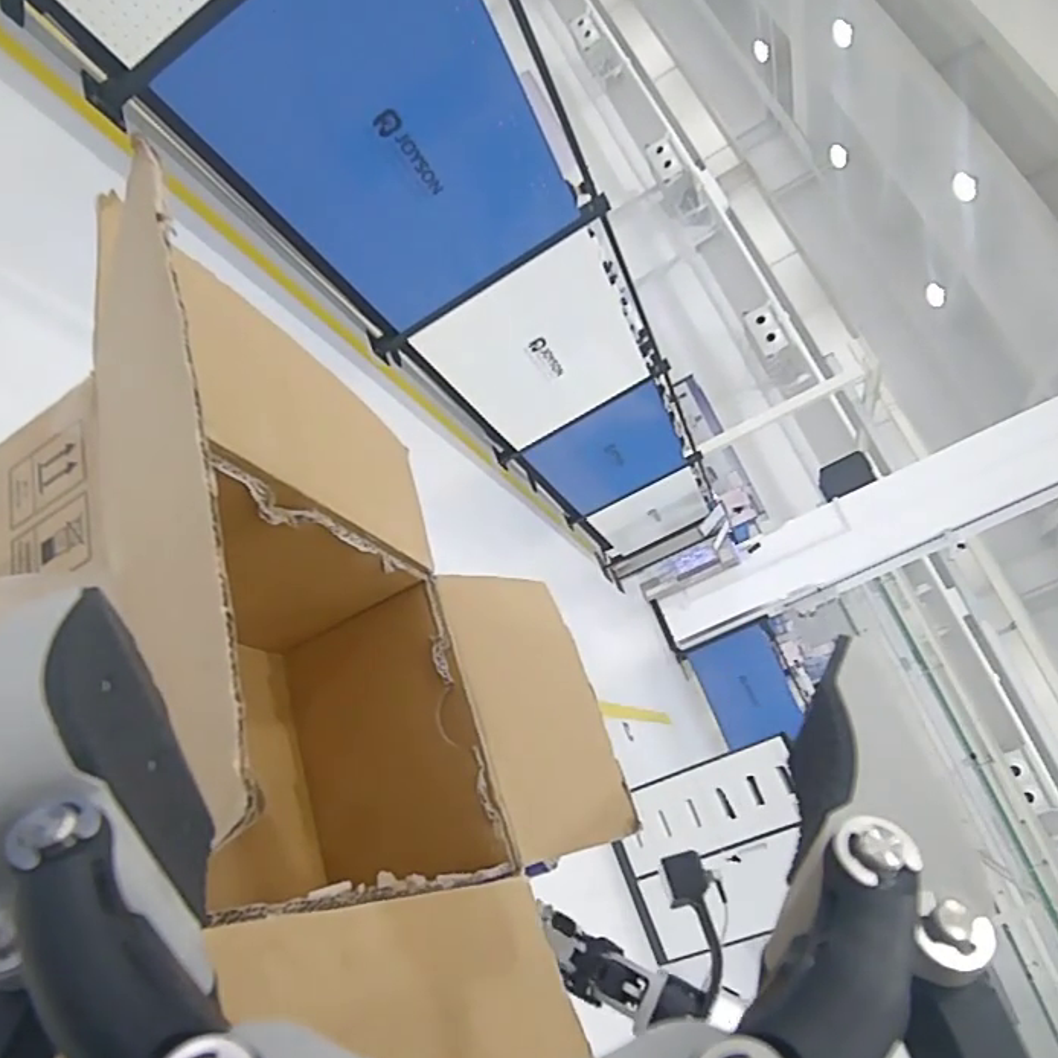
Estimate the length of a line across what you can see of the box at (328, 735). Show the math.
Physical size ≈ 42.6 cm
Endpoints: (37, 416), (560, 988)
Apparent size = √((560 − 37)² + (988 − 416)²) = 775 px
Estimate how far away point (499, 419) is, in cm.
400.5
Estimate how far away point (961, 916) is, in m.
0.080
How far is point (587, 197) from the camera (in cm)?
277.6
